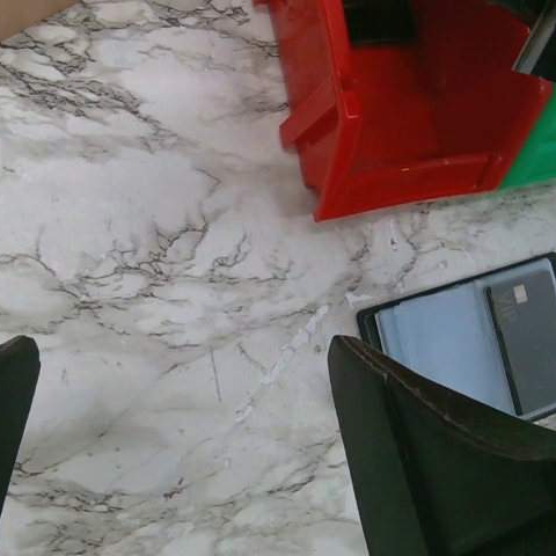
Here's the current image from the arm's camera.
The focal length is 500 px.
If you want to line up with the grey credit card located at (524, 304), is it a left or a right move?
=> right
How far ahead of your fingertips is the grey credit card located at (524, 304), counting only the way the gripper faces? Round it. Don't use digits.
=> twelve centimetres
